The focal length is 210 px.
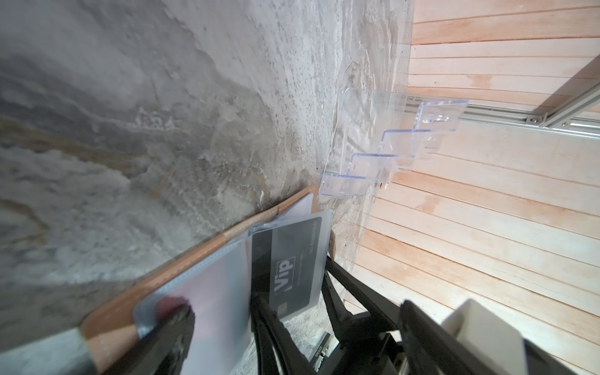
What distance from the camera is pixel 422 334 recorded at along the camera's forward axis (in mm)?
77

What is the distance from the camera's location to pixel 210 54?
0.259 feet

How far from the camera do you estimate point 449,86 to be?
609 mm

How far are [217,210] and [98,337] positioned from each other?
0.06m

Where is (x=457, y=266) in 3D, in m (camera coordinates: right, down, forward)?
(0.534, 0.227, 0.687)

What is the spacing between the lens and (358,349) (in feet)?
0.53

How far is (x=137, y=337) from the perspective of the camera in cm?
8.4

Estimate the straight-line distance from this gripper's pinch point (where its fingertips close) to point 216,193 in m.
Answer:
0.06

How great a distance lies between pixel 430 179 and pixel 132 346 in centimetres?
84.4

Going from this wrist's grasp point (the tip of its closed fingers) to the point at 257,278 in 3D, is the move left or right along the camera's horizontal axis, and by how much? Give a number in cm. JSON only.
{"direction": "left", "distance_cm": 2.5}

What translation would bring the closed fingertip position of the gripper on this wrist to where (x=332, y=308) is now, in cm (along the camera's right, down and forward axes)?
(3.1, 3.8, 7.5)

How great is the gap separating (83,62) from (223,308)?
120 mm

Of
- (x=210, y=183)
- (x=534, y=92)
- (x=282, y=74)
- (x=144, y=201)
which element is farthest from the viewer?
(x=534, y=92)

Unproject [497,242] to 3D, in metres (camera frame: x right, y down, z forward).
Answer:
(0.627, 0.145, 0.648)

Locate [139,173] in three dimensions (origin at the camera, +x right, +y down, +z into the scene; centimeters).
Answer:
(-5.1, -0.6, 6.9)

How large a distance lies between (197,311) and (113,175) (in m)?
0.08

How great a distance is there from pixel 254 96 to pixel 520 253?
89.5 centimetres

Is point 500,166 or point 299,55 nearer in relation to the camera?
point 299,55

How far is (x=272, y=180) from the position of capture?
0.14m

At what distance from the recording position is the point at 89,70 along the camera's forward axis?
5.3 centimetres

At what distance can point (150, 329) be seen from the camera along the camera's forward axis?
88 millimetres

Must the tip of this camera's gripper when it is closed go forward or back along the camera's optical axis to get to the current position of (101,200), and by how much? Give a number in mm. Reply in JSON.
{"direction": "back", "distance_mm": 33}

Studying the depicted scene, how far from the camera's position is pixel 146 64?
6.3 cm

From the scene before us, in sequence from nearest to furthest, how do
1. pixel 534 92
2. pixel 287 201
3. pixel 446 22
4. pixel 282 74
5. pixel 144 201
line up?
1. pixel 144 201
2. pixel 282 74
3. pixel 287 201
4. pixel 446 22
5. pixel 534 92

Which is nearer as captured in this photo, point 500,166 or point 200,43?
point 200,43
